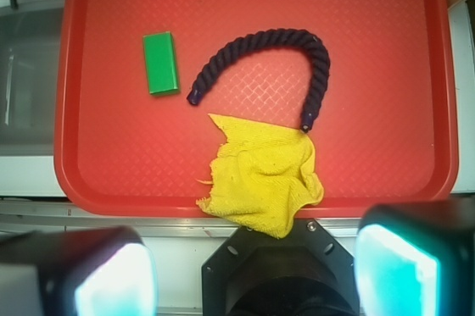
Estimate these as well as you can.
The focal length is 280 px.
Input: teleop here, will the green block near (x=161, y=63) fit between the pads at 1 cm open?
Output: No
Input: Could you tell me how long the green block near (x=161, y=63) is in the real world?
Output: 6.1 cm
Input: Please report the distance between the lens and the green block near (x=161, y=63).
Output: 27.1 cm
